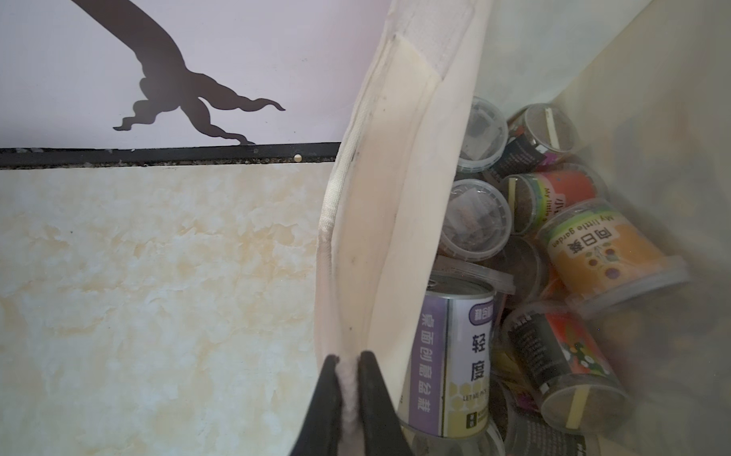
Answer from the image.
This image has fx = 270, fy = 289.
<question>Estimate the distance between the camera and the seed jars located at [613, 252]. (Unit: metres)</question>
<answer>0.196 metres</answer>
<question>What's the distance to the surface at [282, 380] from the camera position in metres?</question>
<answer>0.322 metres</answer>
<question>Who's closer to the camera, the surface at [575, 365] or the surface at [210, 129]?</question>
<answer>the surface at [575, 365]</answer>
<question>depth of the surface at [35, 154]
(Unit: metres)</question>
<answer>0.386 metres</answer>
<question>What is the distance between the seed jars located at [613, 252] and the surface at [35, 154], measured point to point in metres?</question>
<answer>0.720 metres</answer>
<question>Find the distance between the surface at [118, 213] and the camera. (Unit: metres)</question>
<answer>0.371 metres</answer>
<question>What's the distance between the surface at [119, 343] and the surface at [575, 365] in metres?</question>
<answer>0.482 metres</answer>
